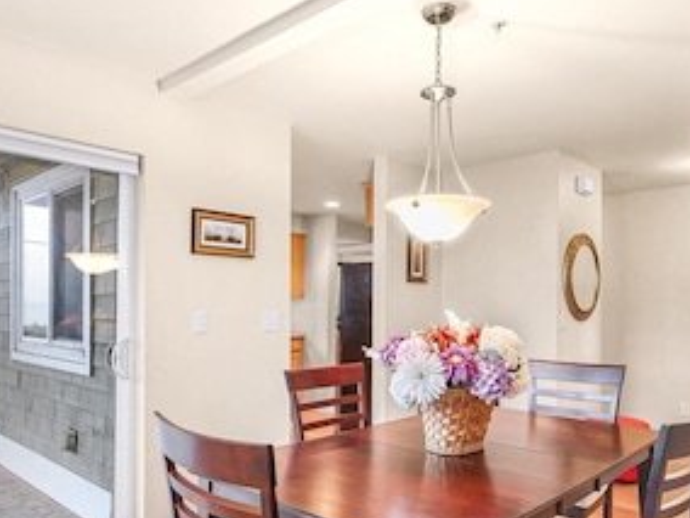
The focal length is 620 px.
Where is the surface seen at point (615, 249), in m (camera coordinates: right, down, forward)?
(2.53, -0.07, 5.70)

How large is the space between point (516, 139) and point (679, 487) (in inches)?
116

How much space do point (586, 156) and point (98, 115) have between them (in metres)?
3.26

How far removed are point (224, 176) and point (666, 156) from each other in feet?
10.3

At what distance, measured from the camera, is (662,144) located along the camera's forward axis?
4.13 meters

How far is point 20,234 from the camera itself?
3.01 meters

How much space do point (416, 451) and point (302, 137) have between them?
101 inches

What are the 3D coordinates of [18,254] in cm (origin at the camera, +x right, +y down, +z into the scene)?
(-157, -1, 305)

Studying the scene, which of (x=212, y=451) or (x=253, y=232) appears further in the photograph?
(x=253, y=232)

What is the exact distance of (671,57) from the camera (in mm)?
2740

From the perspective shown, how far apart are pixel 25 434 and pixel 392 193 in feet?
9.26

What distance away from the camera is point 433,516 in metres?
1.43

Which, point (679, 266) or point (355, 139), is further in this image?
point (679, 266)

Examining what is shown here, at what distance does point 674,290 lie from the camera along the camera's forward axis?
5357 millimetres

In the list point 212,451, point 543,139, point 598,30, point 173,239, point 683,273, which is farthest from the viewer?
point 683,273

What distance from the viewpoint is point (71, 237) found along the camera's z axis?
10.4 ft

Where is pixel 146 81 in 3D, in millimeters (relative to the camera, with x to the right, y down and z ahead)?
(-951, -840, 3123)

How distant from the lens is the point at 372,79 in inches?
122

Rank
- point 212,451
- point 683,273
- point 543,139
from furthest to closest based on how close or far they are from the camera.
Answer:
point 683,273 → point 543,139 → point 212,451

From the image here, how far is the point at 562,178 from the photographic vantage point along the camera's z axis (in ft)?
14.2

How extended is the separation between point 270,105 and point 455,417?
2145mm

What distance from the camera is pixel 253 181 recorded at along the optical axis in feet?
11.7

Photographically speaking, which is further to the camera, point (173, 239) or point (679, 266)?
point (679, 266)
